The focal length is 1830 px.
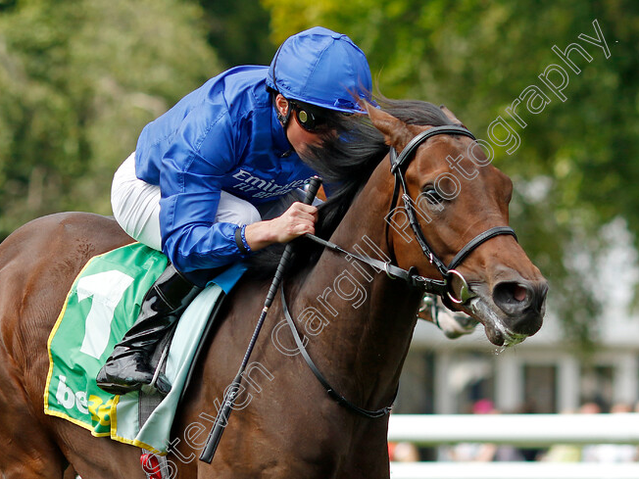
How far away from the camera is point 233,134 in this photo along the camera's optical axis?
6.53 m

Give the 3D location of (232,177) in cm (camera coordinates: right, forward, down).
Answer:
(-32, 677, -23)

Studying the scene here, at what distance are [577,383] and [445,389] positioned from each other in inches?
252

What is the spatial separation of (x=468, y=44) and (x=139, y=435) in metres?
21.9

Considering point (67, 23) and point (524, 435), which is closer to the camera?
point (524, 435)

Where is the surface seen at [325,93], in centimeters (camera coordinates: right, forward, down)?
(2, 631, -50)

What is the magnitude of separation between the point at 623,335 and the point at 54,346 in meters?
45.2

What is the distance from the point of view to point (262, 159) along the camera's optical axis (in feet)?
22.1

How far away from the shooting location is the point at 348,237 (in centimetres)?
624

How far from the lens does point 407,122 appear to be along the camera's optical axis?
19.7 ft

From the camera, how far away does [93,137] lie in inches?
1017

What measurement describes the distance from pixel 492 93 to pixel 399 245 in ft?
69.3

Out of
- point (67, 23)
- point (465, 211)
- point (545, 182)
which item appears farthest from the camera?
point (545, 182)

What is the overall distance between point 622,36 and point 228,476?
1858cm

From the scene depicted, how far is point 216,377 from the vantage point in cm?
637

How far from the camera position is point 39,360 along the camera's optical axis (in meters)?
7.48

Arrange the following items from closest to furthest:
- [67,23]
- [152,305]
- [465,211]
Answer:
[465,211]
[152,305]
[67,23]

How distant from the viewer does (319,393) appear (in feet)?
19.8

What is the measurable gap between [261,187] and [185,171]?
0.63 metres

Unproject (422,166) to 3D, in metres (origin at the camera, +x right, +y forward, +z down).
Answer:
(0.32, 5.65, -0.23)

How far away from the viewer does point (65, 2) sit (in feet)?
92.7

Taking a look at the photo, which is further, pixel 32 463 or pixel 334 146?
pixel 32 463

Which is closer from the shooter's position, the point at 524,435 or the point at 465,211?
the point at 465,211
